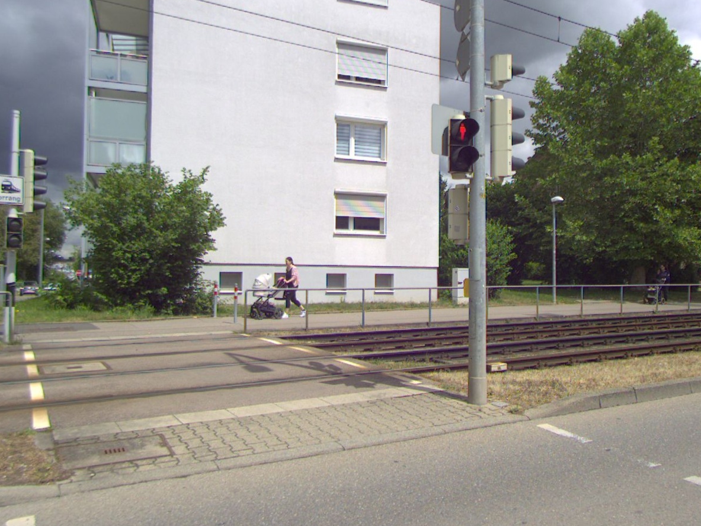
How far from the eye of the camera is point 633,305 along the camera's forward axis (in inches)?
810

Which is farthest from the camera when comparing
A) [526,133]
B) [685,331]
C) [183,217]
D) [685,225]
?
[526,133]

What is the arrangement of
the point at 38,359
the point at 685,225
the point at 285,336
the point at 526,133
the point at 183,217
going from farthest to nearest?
the point at 526,133 → the point at 685,225 → the point at 183,217 → the point at 285,336 → the point at 38,359

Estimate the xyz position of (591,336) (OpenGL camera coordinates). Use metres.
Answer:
(5.19, -1.52, -12.49)

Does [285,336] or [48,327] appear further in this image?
[48,327]

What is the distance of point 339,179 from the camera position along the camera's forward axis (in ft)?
68.5

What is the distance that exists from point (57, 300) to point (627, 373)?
46.2 feet

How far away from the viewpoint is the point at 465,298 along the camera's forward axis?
6116 millimetres

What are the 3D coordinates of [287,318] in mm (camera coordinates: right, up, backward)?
(-1597, -1334, -14757)

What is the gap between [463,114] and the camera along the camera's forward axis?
6.03m

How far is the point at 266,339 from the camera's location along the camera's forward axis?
1067 centimetres

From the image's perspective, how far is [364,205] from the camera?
2125 centimetres

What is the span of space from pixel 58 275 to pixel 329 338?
9.03 metres

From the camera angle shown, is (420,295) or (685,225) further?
(685,225)

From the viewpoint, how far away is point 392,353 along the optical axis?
9.87m

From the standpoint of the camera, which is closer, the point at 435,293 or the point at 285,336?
the point at 285,336

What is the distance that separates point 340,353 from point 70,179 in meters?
11.7

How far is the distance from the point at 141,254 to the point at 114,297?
1.30m

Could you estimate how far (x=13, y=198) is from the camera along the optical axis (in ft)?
35.1

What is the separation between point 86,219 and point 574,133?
25.6 meters

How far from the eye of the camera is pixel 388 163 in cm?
2146

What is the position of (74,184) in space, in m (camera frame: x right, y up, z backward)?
(-7.83, 2.15, -16.74)

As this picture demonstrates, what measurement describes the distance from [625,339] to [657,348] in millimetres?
1970
